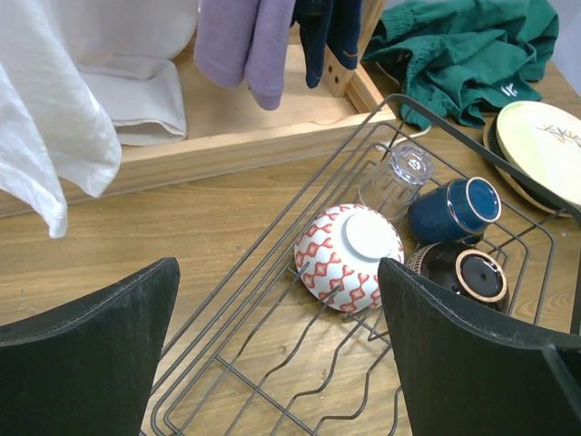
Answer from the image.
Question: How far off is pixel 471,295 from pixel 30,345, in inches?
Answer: approx 13.1 inches

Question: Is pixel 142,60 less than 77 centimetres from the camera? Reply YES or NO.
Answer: YES.

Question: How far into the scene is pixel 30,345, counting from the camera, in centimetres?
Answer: 6.7 centimetres, roughly.

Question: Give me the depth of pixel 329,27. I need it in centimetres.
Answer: Approximately 29.3 centimetres.

